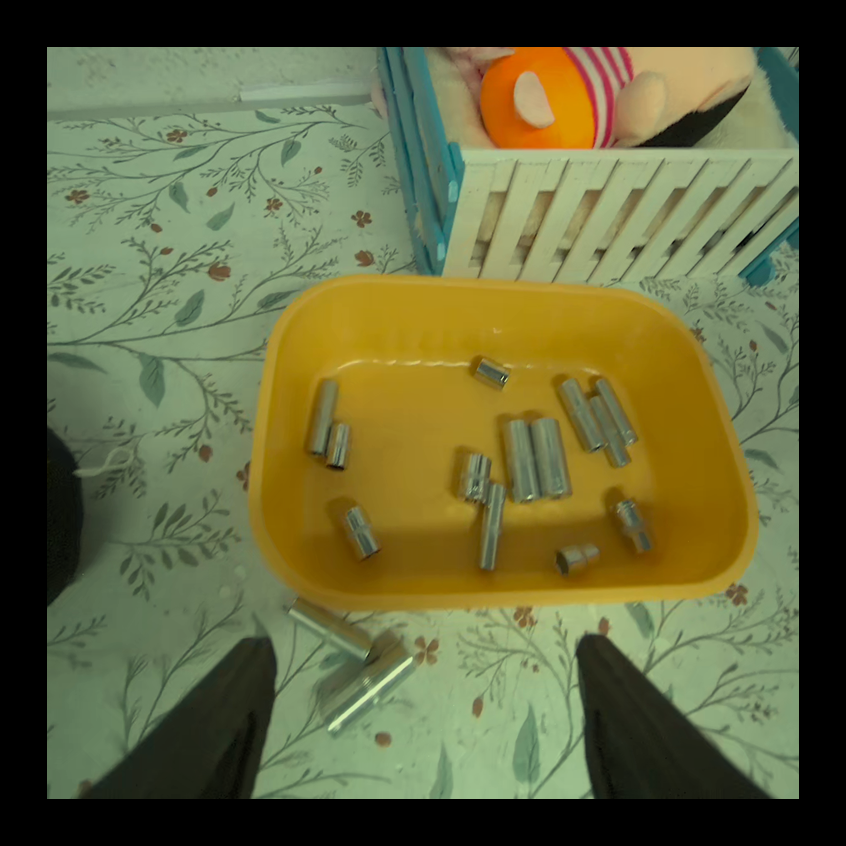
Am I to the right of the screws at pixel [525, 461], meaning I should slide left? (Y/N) N
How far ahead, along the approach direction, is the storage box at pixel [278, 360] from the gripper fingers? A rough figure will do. 6 inches
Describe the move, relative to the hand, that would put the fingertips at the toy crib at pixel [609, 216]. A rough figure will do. right 4 inches; up 3 inches; forward 9 inches
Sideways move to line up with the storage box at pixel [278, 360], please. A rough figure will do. left 3 inches
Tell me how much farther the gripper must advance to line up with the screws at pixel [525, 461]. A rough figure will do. 6 inches
